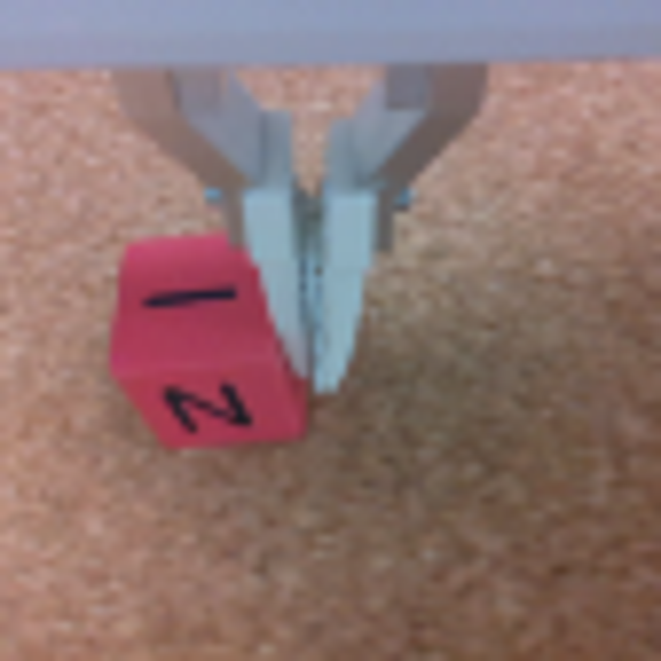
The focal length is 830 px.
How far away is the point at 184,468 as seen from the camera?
0.19 m

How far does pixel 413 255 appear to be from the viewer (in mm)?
214

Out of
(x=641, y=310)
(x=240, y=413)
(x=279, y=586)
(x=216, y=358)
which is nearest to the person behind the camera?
(x=279, y=586)

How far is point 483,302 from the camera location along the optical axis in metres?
0.20

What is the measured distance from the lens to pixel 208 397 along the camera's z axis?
0.25 m

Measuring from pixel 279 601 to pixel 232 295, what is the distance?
0.325 feet

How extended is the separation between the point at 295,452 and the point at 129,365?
0.234 ft

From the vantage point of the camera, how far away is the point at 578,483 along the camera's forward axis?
0.18 m

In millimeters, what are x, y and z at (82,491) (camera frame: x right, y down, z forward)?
(-59, 37, 191)

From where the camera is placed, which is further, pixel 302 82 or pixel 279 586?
pixel 302 82

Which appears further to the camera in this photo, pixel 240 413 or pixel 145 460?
pixel 240 413

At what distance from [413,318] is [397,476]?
4.2 centimetres

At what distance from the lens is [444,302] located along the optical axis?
205mm

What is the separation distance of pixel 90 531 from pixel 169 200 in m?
0.10

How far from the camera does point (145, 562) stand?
18.0 centimetres

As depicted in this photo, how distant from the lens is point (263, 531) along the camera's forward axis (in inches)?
7.09

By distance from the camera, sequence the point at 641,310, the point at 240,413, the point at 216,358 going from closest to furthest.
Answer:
1. the point at 641,310
2. the point at 216,358
3. the point at 240,413

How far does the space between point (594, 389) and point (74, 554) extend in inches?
4.77

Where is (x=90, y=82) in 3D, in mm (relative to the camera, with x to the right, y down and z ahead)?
(-79, -80, 268)

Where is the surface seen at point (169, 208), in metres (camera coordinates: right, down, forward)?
(-0.048, -0.035, 0.234)

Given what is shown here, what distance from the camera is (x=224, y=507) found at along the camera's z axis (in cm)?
18.4

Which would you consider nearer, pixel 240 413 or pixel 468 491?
pixel 468 491

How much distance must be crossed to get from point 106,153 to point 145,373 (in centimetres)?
6.9
